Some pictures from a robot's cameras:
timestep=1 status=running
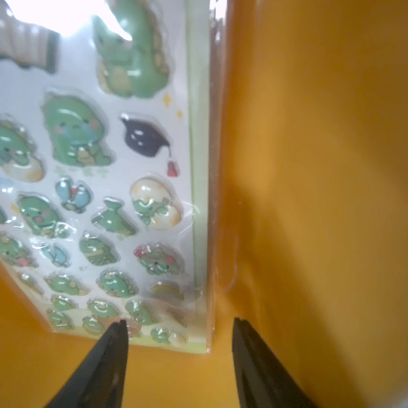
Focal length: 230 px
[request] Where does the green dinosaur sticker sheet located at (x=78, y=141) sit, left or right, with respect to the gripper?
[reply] left
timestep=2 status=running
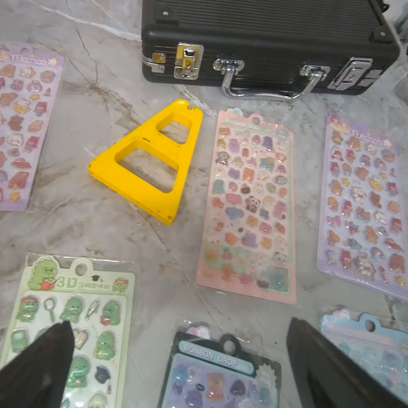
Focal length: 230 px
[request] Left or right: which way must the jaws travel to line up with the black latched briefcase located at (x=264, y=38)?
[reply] right
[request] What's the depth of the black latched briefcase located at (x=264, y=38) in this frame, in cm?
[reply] 24 centimetres
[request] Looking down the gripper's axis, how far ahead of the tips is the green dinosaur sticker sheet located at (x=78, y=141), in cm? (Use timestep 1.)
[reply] 1 centimetre
